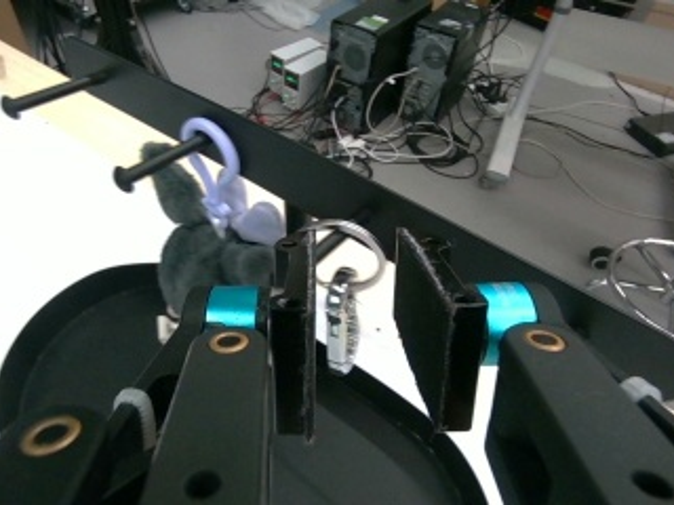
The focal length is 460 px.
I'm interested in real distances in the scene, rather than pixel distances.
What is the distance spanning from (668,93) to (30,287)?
2431mm

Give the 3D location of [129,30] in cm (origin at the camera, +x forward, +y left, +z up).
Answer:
(126.1, 59.1, 63.3)

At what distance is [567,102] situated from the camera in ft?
6.336

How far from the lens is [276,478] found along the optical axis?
0.844 ft

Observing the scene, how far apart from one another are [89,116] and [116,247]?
0.229 metres

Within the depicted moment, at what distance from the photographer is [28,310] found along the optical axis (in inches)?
12.23

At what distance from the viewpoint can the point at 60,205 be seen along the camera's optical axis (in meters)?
0.380

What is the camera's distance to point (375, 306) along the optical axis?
13.97 inches

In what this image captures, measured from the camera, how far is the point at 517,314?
7.9 cm

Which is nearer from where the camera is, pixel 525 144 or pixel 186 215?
pixel 186 215

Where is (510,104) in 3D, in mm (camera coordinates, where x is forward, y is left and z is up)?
(1693, -627, 539)

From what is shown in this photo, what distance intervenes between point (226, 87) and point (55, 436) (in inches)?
74.49

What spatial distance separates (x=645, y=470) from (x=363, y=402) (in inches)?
9.87

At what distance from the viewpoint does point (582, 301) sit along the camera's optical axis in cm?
11.6

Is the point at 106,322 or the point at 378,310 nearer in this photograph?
the point at 106,322

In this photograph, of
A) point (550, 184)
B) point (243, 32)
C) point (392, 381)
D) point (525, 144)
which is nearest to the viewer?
point (392, 381)

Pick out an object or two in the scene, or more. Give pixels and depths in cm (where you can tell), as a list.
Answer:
- lilac clip (215,175)
- black rack bar (306,167): 14.7 cm
- silver carabiner (342,316)

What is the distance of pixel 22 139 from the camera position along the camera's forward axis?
0.433 m
